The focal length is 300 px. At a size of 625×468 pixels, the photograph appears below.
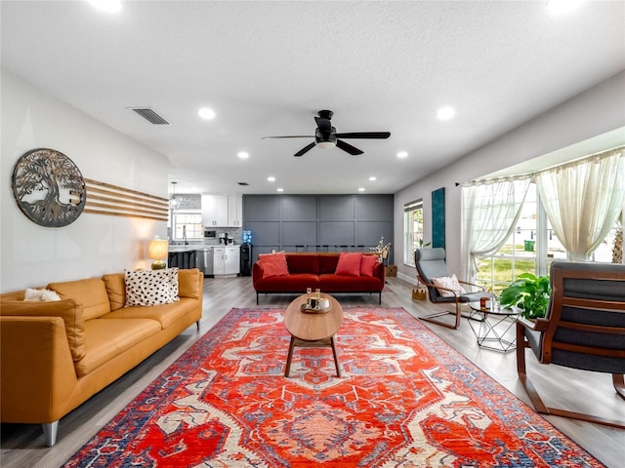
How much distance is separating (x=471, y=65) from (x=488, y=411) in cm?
254

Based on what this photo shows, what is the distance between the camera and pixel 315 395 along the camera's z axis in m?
2.16

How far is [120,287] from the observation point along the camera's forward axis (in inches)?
126

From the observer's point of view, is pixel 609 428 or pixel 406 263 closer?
pixel 609 428

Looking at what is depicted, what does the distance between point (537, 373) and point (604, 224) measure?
68.4 inches

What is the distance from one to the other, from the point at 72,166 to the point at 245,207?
6.43m

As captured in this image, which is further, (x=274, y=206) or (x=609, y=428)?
(x=274, y=206)

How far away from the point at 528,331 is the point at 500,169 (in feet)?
8.27

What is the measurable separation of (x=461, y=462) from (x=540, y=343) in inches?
39.5

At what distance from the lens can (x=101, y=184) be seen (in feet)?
11.4

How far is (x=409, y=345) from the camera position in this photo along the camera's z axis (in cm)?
316

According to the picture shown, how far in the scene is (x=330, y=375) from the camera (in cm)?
247

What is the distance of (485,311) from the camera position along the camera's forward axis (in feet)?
9.77

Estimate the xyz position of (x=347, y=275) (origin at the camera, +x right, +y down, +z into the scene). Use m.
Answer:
(0.65, 0.77, 5.50)

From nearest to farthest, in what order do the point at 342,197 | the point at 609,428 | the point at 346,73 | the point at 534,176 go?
the point at 609,428 → the point at 346,73 → the point at 534,176 → the point at 342,197

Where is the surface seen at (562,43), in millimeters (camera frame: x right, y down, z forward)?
(1736, -1324, 2049)

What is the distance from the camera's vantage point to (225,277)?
8.67 m

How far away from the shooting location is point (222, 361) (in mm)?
2768

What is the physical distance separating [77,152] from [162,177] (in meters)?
1.84

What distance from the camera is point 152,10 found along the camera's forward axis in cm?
178

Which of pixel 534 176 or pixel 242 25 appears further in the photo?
pixel 534 176

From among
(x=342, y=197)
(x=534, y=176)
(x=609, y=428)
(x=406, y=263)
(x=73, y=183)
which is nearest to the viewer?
(x=609, y=428)

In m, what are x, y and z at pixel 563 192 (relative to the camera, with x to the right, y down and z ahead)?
(2.97, -0.49, 3.49)
